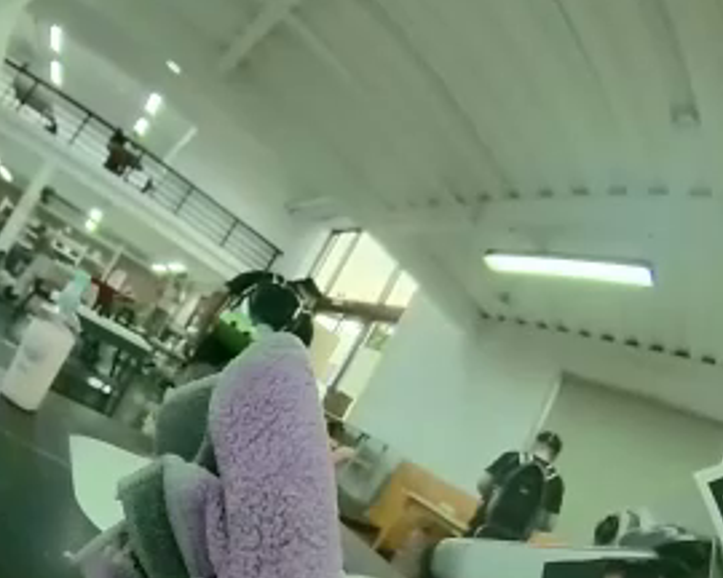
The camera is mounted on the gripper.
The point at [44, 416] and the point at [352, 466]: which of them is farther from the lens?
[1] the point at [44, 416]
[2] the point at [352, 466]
2
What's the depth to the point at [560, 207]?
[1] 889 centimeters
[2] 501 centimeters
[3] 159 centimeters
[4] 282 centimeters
4
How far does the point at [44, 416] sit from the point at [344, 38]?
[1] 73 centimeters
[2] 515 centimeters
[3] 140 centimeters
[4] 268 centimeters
4
